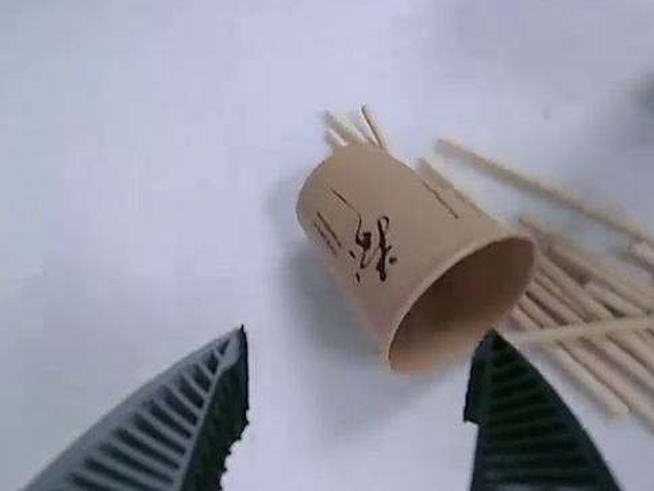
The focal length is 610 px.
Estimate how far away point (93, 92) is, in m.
0.377
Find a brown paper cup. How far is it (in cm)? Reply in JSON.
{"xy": [430, 269], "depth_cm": 20.0}
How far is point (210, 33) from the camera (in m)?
0.363
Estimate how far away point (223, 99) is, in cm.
34.8
